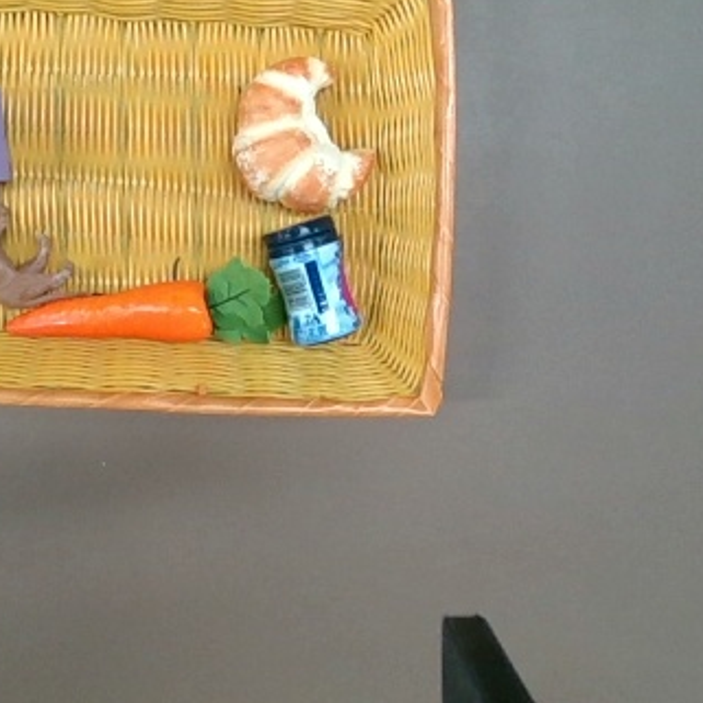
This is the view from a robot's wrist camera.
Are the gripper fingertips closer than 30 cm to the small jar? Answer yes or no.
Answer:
no
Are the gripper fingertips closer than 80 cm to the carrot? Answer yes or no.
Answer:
yes
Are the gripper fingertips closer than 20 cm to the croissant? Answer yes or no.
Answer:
no
